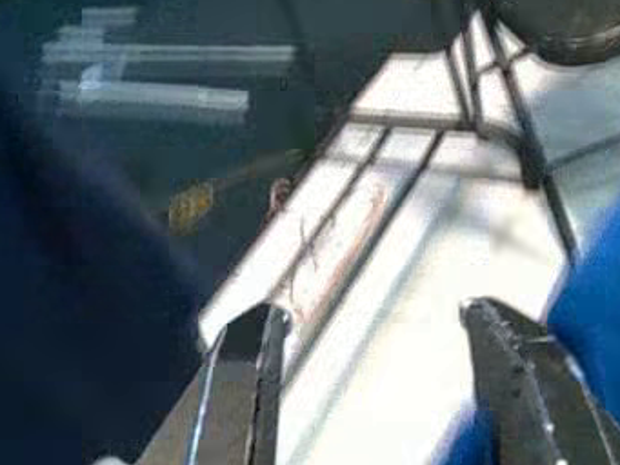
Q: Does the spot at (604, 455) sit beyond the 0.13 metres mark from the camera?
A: No.
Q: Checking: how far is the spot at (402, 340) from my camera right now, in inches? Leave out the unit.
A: 43.1
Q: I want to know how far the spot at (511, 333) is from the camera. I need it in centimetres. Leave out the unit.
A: 9.7
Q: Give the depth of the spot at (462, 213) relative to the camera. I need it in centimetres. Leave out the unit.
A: 125.8
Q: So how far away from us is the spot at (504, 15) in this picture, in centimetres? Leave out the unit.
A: 102.4
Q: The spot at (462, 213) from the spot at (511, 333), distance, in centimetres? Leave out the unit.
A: 118.6
